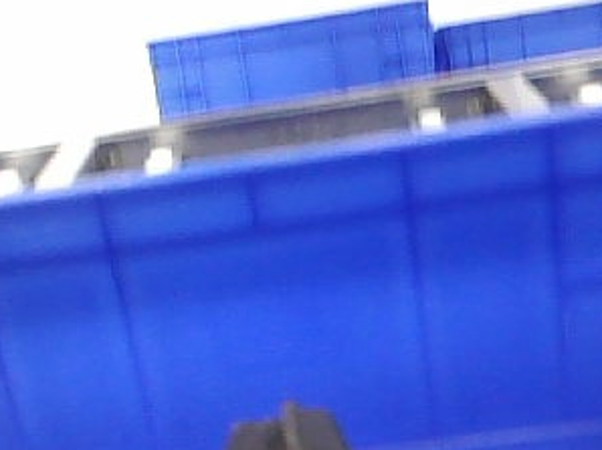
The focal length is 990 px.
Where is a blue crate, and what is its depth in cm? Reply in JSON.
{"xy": [281, 61], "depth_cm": 135.7}
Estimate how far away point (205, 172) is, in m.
0.436
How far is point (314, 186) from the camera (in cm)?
43.4
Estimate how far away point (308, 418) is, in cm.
11.3
